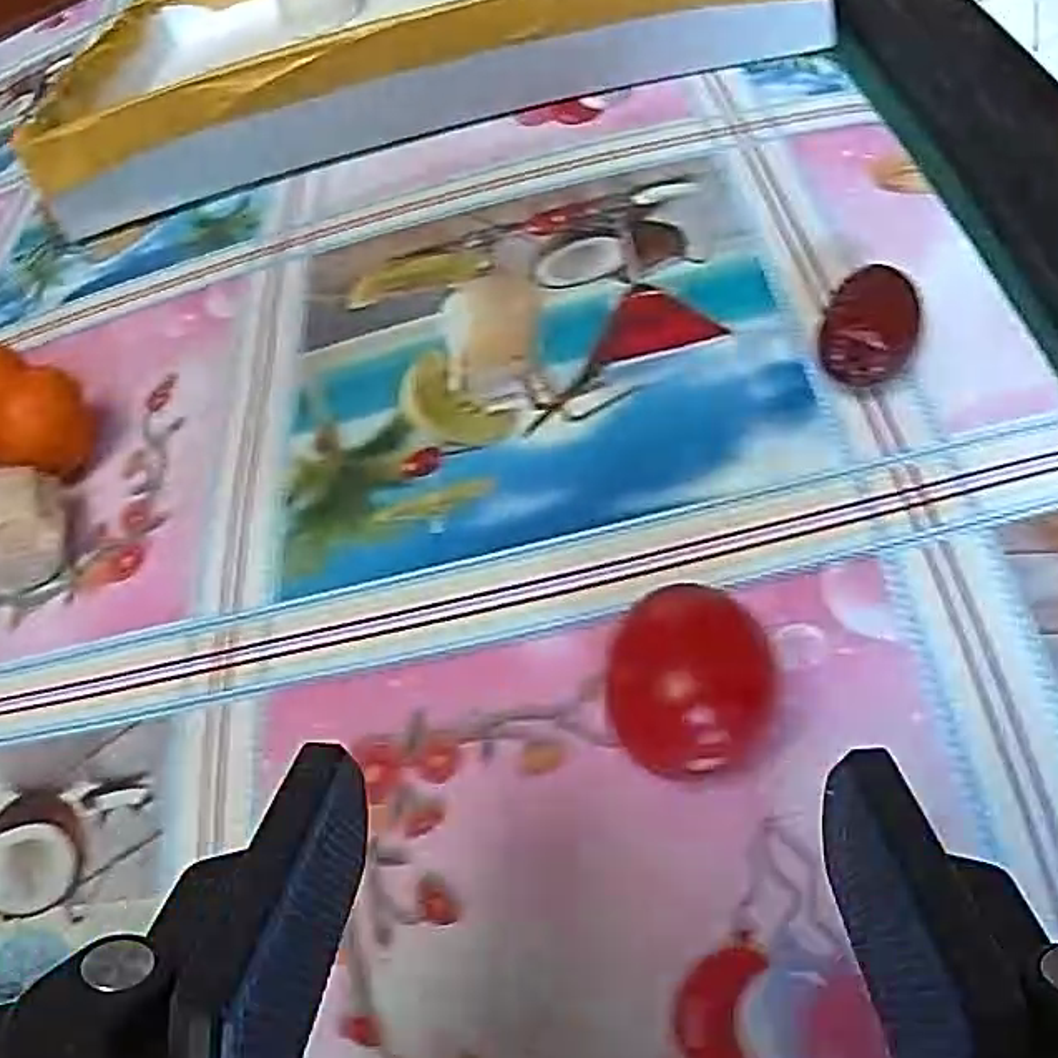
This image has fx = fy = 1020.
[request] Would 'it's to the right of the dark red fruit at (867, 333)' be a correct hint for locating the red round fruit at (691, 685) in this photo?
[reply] no
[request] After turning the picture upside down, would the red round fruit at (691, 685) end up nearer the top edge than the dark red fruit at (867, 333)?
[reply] yes
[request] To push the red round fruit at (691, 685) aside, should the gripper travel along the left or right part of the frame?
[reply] right
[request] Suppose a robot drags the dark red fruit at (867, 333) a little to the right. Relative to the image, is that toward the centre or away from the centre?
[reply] away from the centre
